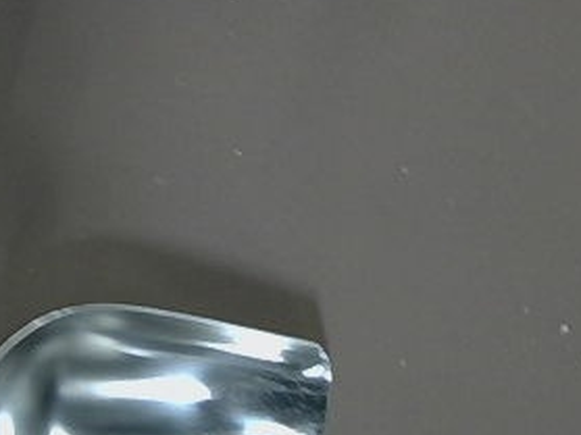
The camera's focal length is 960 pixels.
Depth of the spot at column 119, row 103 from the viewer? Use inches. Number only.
14.9

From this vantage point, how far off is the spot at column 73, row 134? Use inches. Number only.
14.9

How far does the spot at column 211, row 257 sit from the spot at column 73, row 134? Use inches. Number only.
2.9

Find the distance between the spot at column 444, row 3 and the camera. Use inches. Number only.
15.3

